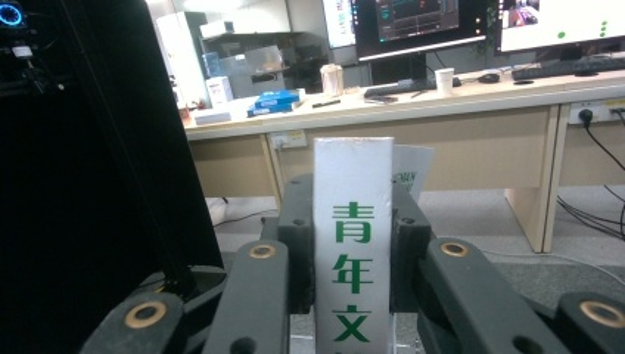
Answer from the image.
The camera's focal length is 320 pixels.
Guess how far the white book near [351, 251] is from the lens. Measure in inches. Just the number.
3.4
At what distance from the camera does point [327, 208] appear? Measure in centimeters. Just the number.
8.4
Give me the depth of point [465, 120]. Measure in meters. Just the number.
1.258
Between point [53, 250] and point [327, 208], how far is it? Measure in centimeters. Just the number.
140.7
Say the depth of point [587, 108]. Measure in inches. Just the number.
44.1
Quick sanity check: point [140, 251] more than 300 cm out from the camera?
No.
